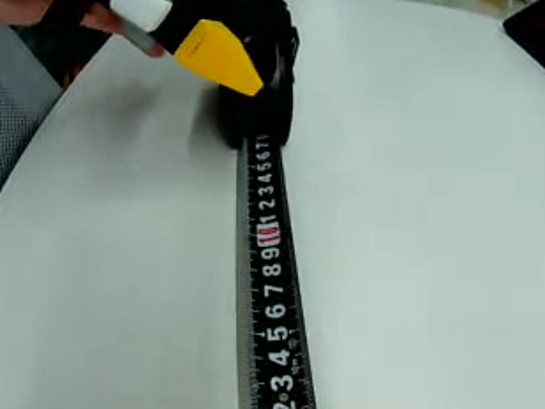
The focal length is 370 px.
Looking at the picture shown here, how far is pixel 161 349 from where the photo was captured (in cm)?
15.1

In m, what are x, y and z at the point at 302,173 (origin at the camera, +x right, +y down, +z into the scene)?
(0.018, -0.019, 0.223)

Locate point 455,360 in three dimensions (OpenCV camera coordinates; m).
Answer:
(0.083, 0.068, 0.143)

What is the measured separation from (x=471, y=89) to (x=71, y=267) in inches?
13.84

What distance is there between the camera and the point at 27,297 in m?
0.169

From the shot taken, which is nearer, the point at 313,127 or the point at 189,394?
the point at 189,394

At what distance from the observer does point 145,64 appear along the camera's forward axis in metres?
0.345

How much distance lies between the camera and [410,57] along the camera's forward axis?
342mm

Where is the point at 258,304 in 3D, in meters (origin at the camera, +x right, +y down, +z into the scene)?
(-0.006, 0.040, 0.147)

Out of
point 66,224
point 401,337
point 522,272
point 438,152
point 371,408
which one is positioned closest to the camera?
point 371,408

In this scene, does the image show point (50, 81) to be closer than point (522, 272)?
No

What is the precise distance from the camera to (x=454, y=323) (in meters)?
0.155

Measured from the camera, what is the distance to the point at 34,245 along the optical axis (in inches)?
7.59

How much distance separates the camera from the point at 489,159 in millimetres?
236

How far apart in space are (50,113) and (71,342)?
0.777 ft

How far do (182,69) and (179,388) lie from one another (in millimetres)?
279

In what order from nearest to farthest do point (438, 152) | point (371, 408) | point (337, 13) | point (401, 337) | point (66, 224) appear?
1. point (371, 408)
2. point (401, 337)
3. point (66, 224)
4. point (438, 152)
5. point (337, 13)

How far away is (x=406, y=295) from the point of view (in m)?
0.167

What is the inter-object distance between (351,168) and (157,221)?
11.9 centimetres

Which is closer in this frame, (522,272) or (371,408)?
(371,408)

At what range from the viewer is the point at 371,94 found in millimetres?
288

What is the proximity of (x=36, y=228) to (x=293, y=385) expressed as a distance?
0.184m

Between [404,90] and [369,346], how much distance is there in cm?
22.5
